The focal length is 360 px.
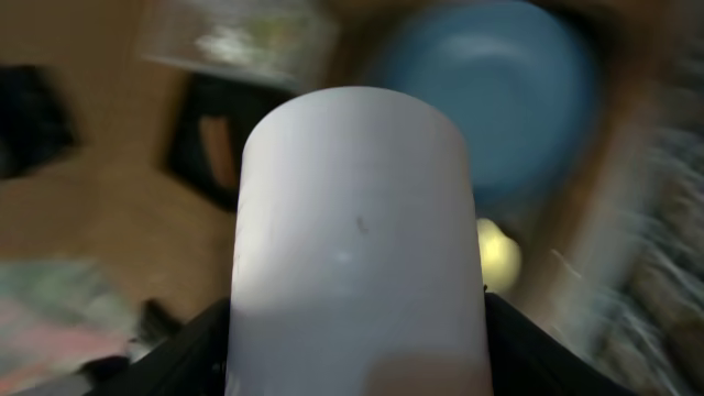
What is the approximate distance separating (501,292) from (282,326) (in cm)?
30.6

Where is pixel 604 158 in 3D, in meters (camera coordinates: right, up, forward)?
(0.213, 0.031, 0.294)

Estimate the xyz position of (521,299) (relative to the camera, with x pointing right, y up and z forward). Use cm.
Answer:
(15.6, -9.3, 31.8)

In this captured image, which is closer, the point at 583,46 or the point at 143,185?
the point at 583,46

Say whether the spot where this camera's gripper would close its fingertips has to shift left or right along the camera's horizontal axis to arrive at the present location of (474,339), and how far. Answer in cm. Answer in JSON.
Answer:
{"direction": "right", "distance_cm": 2.7}

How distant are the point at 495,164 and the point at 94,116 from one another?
0.916 metres

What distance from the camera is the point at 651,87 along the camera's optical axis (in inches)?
11.02

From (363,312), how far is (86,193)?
39.81 inches

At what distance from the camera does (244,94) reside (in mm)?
571

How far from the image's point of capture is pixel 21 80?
0.227 meters

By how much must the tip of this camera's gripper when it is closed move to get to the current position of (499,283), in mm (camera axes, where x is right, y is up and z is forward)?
(140, -45, 233)

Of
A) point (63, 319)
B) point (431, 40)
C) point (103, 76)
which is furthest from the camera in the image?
point (63, 319)

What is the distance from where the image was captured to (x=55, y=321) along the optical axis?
3.113 ft

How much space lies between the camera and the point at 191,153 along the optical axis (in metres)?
0.643

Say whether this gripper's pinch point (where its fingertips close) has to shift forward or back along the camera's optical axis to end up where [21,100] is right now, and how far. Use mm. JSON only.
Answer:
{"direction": "forward", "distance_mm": 122}

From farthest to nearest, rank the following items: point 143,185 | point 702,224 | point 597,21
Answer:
point 143,185, point 597,21, point 702,224

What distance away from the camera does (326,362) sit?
0.217ft

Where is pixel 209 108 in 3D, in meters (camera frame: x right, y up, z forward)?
(-0.244, 0.154, 0.625)

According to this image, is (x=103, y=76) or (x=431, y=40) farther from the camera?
(x=103, y=76)

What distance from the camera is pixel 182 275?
2.067ft

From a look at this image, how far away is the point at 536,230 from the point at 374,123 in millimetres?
289

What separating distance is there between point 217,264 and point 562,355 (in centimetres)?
57.4

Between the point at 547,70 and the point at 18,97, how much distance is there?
1.320 ft

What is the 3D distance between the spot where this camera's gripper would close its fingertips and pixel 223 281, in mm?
517

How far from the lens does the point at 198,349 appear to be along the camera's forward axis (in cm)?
7.6

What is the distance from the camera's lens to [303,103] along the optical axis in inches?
3.37

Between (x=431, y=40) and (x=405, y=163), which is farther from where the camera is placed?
(x=431, y=40)
